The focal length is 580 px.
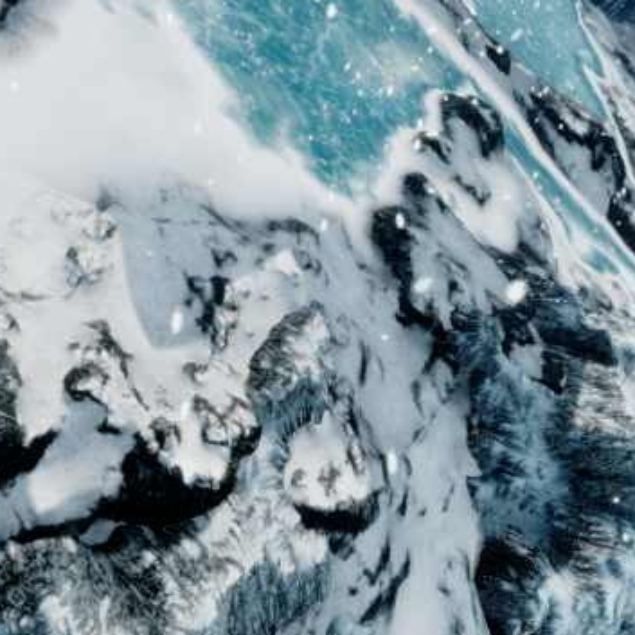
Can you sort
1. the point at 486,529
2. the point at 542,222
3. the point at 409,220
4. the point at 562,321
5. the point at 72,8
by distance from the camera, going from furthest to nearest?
1. the point at 542,222
2. the point at 562,321
3. the point at 409,220
4. the point at 486,529
5. the point at 72,8

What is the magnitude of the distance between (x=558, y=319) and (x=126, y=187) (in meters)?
5.26

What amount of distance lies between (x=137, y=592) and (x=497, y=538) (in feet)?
12.2

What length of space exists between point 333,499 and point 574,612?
2.77 m

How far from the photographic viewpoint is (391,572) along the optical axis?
4556mm

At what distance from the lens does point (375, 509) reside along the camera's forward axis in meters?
4.47

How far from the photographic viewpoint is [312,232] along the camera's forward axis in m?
5.33

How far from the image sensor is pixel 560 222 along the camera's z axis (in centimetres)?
1110

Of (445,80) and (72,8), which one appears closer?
(72,8)

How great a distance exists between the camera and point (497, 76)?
11402 mm

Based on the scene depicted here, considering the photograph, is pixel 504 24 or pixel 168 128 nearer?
pixel 168 128

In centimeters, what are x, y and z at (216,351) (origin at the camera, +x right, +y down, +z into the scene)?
(-69, 21, 397)

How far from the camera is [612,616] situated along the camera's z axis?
551 centimetres

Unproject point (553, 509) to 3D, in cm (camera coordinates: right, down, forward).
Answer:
(225, 180, 593)

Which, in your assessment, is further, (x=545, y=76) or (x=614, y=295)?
(x=545, y=76)

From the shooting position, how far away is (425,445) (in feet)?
17.7

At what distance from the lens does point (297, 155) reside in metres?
6.07

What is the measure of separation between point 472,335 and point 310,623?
310 cm

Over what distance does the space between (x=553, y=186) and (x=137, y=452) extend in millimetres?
11046

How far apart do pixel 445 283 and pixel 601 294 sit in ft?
17.1

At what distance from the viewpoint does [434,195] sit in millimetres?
7155

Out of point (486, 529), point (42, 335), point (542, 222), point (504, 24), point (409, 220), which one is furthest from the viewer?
point (504, 24)

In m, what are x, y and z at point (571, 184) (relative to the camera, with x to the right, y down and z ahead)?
(5.41, -2.91, 12.27)
